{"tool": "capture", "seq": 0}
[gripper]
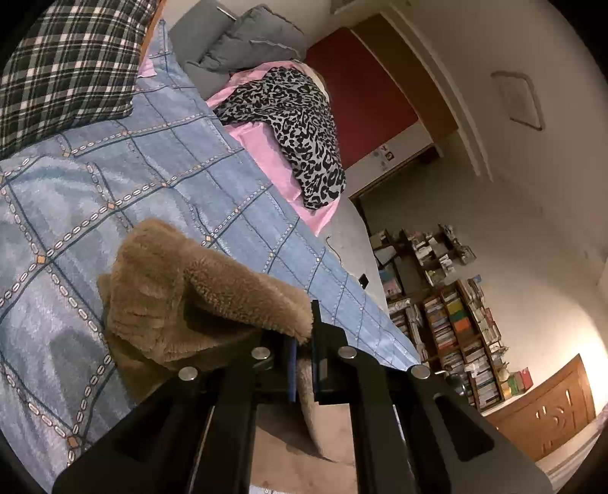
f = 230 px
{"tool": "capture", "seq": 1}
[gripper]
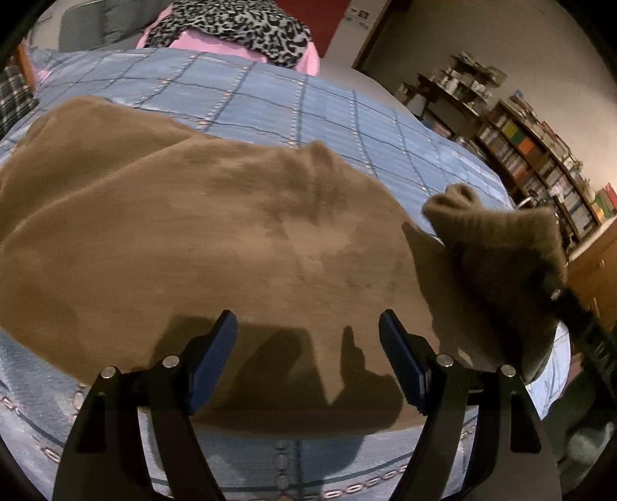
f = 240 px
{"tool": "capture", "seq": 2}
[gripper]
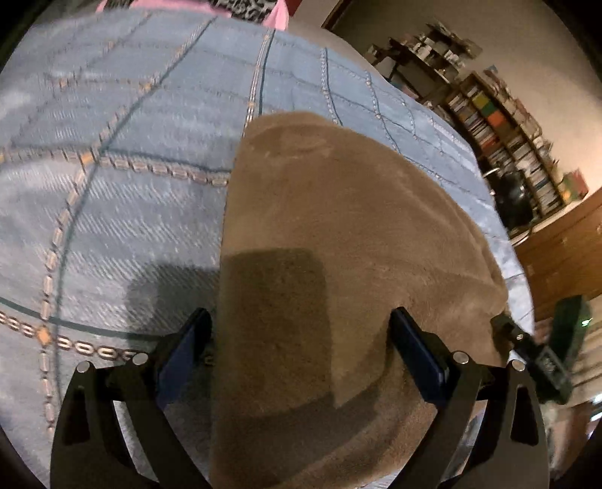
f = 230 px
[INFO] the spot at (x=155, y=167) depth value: 0.5 feet
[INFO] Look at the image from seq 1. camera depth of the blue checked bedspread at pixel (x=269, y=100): 1.2 feet
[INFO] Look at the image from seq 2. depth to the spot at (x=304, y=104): 1.0 feet
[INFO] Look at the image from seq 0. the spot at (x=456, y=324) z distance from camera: 7.4 feet
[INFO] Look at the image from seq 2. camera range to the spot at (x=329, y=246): 0.4 feet
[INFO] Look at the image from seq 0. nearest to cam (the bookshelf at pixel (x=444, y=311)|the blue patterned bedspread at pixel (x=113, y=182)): the blue patterned bedspread
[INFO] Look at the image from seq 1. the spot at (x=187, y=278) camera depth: 0.5 feet
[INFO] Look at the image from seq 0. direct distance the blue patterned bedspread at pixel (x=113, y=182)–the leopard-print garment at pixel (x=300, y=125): 2.8 feet
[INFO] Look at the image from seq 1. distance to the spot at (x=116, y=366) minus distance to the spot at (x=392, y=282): -0.3 feet
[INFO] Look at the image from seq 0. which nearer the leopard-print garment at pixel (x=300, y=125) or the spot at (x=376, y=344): the spot at (x=376, y=344)
